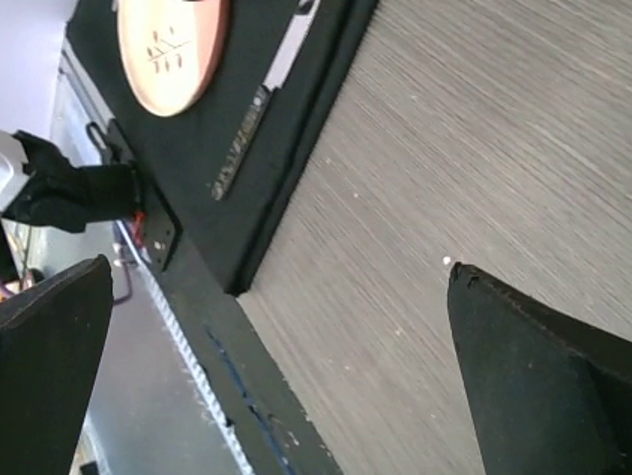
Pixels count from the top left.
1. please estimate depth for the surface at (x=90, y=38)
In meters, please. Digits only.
0.668
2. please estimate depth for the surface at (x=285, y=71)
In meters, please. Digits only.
0.411
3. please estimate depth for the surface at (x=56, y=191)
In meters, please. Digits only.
0.554
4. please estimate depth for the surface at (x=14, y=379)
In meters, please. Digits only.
0.097
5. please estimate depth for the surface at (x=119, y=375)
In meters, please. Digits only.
0.763
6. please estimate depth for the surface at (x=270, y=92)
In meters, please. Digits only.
0.426
